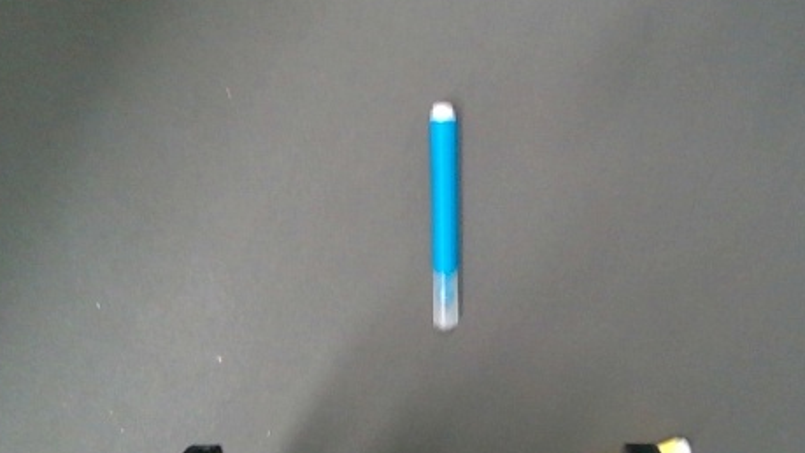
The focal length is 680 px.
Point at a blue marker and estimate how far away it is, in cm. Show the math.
Location: (441, 129)
Edges: (442, 102), (447, 329)
Size in pixels = √((447 - 442)² + (329 - 102)²) = 227 px
Physical size ≈ 13.8 cm
Distance from the camera = focal length × physical size / size in pixels = 680 × 13.8 / 227 = 41.3 cm
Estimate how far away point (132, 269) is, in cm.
41.9
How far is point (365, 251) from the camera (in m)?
0.417
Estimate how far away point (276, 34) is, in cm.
39.3
